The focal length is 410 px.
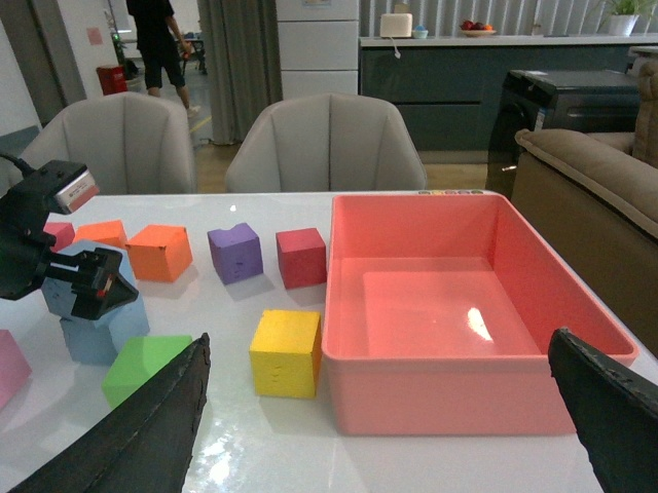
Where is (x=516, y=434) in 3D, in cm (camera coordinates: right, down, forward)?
(16.7, 16.5, 36.3)

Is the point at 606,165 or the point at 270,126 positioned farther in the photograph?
the point at 606,165

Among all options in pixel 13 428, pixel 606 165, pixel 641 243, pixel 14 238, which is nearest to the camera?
pixel 14 238

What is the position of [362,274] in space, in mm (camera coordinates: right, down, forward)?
(47, 34, 596)

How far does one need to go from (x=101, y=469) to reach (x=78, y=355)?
46.0 cm

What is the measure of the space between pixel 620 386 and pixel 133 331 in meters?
0.479

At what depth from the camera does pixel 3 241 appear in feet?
1.026

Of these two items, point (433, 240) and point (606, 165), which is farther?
point (606, 165)

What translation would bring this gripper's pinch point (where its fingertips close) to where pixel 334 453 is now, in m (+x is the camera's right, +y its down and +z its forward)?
(-0.004, 0.155, 0.257)

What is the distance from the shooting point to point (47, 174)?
34.2cm

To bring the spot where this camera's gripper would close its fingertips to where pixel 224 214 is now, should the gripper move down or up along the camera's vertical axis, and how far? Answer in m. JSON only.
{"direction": "up", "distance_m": 0.096}

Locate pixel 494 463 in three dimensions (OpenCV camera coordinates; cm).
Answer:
(14.0, 18.1, 34.6)

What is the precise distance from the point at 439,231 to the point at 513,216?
0.107 m

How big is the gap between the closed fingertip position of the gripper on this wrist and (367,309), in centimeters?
43.1

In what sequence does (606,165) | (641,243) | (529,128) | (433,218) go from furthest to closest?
(529,128) > (606,165) > (641,243) > (433,218)

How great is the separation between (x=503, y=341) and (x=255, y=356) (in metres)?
0.283

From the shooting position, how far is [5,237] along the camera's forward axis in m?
0.314

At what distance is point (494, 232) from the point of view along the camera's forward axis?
59.5 centimetres

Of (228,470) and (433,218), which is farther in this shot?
(433,218)

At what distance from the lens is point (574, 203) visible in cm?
131.3

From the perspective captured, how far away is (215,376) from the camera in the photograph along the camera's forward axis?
0.437 meters

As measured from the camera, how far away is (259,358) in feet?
1.256

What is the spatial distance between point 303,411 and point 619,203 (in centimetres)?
110.1

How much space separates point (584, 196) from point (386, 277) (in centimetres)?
99.7

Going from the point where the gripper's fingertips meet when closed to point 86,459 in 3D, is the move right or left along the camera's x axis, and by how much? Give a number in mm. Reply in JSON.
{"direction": "left", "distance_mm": 46}

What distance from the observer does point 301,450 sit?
36.1cm

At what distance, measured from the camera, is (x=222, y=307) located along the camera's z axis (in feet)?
1.779
